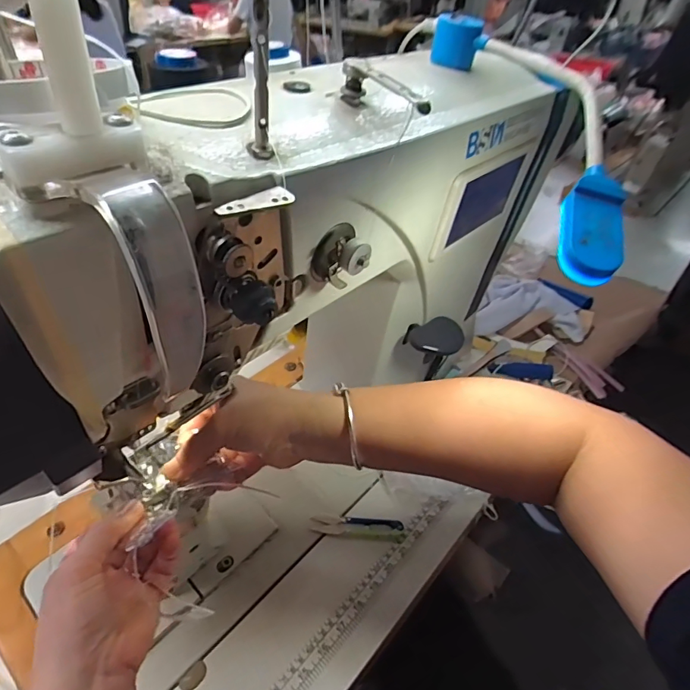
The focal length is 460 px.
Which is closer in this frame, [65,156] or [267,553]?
[65,156]

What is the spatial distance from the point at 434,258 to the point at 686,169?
1.636 metres

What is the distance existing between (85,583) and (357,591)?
279mm

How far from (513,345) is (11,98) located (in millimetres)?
723

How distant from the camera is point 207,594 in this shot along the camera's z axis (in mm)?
455

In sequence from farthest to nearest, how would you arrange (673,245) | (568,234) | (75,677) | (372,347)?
1. (673,245)
2. (372,347)
3. (75,677)
4. (568,234)

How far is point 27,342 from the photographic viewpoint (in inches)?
6.93

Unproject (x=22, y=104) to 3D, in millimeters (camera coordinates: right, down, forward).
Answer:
(-113, -84, 163)

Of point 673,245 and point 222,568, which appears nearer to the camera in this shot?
point 222,568

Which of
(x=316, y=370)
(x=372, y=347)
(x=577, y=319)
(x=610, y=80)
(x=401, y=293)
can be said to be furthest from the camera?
(x=610, y=80)

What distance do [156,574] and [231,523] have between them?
0.557 feet

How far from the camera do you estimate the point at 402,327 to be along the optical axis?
48.6cm

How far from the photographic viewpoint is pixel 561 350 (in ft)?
2.459

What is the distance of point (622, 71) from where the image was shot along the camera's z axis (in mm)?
2034

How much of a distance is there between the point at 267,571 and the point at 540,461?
12.78 inches

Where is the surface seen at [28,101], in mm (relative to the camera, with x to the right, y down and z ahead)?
(-111, -85, 162)

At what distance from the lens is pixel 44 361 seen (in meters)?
0.185

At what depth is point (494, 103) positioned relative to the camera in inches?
13.51

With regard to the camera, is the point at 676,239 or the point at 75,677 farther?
the point at 676,239

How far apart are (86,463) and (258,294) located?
4.78 inches

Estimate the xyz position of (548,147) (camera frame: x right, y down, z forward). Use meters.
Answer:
(0.204, -0.199, 0.465)

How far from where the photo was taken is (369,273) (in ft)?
1.161

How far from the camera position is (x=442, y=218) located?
36.9cm
